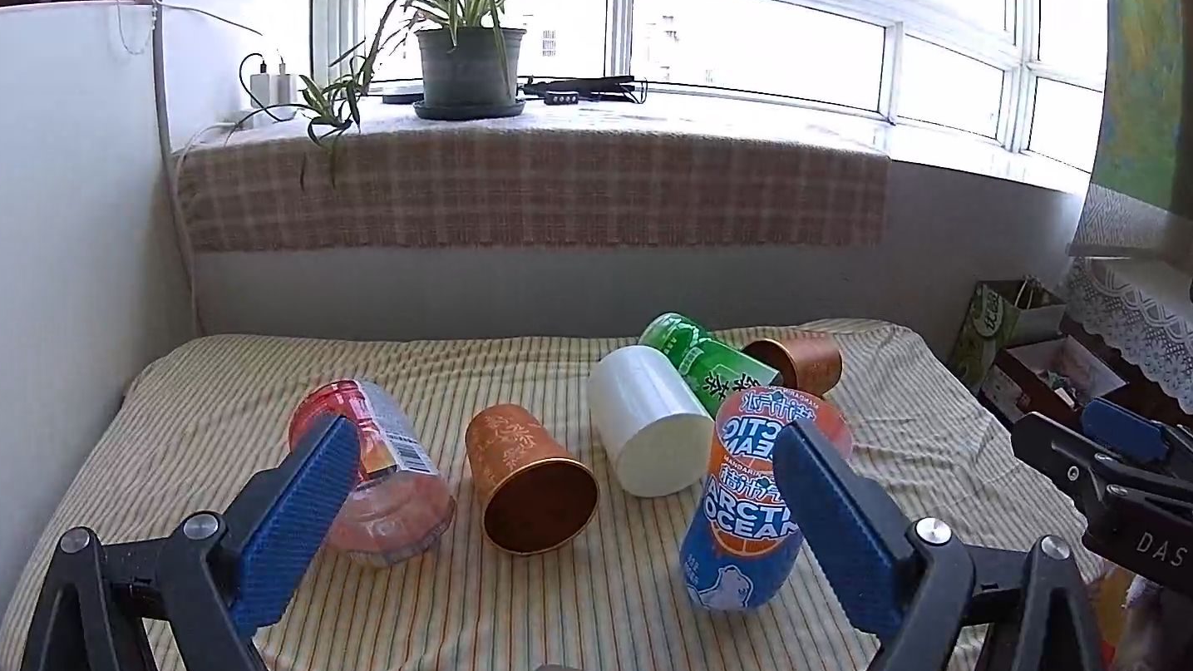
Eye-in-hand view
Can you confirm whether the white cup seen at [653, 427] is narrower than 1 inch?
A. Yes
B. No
B
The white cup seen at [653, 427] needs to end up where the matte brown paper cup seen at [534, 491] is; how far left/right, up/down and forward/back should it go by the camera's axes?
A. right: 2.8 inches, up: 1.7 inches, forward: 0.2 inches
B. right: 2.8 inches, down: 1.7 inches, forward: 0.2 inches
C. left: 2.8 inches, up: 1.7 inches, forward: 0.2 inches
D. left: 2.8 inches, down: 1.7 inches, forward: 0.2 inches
D
